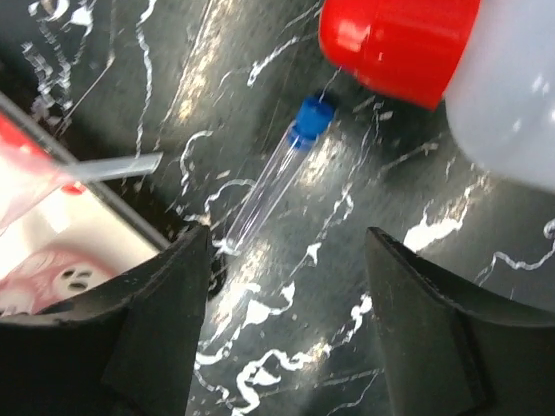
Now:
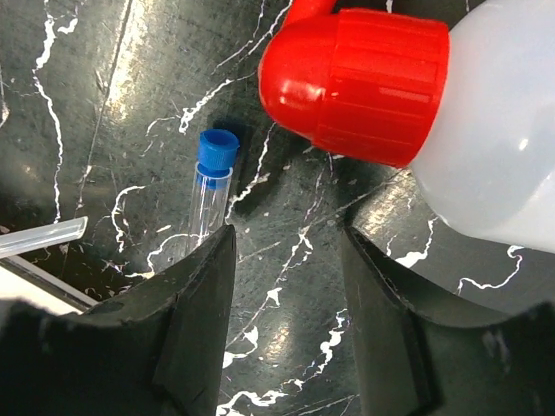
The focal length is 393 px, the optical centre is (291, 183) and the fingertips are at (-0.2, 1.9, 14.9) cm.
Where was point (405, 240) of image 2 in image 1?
[442, 206]
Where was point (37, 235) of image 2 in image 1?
[119, 165]
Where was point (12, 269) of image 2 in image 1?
[96, 194]
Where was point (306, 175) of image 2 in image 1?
[354, 133]
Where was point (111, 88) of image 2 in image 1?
[196, 42]
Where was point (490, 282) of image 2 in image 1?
[525, 259]
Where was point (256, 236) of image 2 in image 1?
[303, 189]
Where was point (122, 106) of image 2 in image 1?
[203, 58]
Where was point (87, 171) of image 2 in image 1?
[167, 115]
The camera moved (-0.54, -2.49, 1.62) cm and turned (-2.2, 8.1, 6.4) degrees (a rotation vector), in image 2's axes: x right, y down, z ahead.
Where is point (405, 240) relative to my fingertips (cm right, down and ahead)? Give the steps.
In image 1: (442, 206)
Lens distortion: small
Corrected for the turn = (442, 206) rotated by (2.2, -8.1, -6.4) degrees = (382, 177)
Shift in y = 177 - 240 = -63 px
Pixels from centre = 177 - 183 = -6 px
Depth = (focal length × move down - pixels from centre × move ahead) / shift = (393 × (-2.49) - (-6) × 1.62) / (-63) = (-978.57 - (-9.72)) / (-63) = -968.85 / (-63) = 15.4 cm
Right of the camera = (x - centre x) × depth / focal length = (405 - 291) × 15.4 / 393 = 4.5 cm
Down from the camera = (y - centre y) × depth / focal length = (240 - 183) × 15.4 / 393 = 2.2 cm
Offset = (right, down, depth) - fingertips = (4.5, 2.2, 15.4) - (-0.2, 1.9, 14.9) = (4.7, 0.3, 0.5) cm
Between the fingers? maybe
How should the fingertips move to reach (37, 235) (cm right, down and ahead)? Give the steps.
In image 1: (119, 165)
Lens distortion: small
Corrected for the turn = (119, 165) rotated by (2.2, -8.1, -6.4) degrees = (46, 172)
Shift in y = 172 - 235 = -63 px
Pixels from centre = 172 - 183 = -11 px
Depth = (focal length × move down - pixels from centre × move ahead) / shift = (393 × (-2.49) - (-11) × 1.62) / (-63) = (-978.57 - (-17.82)) / (-63) = -960.75 / (-63) = 15.2 cm
Right of the camera = (x - centre x) × depth / focal length = (37 - 291) × 15.2 / 393 = -9.8 cm
Down from the camera = (y - centre y) × depth / focal length = (235 - 183) × 15.2 / 393 = 2.0 cm
Offset = (right, down, depth) - fingertips = (-9.8, 2.0, 15.2) - (-0.2, 1.9, 14.9) = (-9.6, 0.1, 0.3) cm
Between the fingers? no
